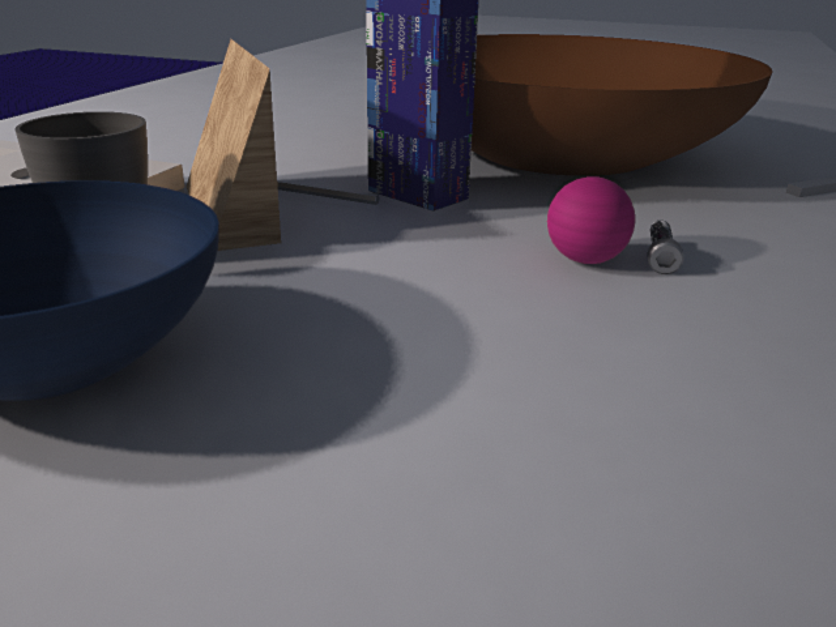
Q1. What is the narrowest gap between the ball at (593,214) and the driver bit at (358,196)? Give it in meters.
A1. 0.109 meters

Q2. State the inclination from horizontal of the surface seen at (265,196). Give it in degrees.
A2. 90 deg

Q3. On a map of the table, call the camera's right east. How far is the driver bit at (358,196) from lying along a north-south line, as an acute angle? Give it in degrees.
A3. 68 deg

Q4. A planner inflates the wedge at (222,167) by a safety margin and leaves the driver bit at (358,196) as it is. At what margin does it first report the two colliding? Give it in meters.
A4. 0.013 meters

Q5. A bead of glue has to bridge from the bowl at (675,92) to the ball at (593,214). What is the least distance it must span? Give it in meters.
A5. 0.068 meters

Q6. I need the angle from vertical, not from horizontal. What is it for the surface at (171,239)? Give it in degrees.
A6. 30 deg

